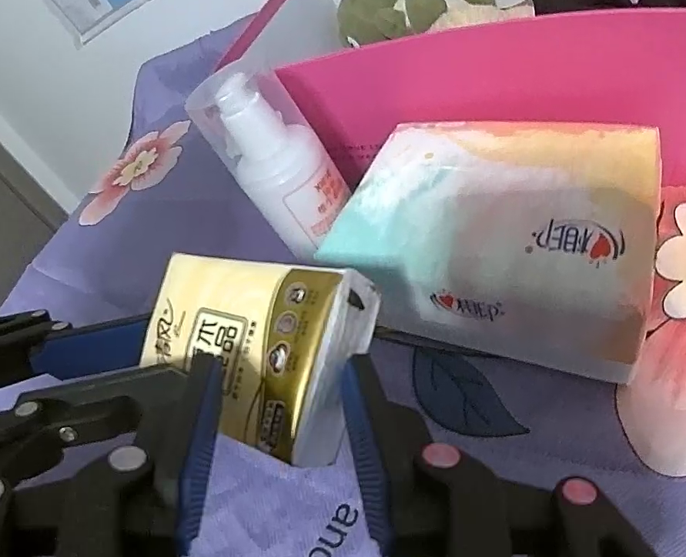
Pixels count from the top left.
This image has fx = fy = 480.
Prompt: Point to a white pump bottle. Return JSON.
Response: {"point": [282, 168]}

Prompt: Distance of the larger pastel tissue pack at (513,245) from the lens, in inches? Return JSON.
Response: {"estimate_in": 5.7}

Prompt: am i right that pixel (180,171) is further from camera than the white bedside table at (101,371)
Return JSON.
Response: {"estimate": null}

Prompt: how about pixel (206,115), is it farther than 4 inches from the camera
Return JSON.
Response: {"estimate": true}

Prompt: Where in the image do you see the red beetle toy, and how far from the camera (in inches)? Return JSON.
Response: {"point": null, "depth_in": null}

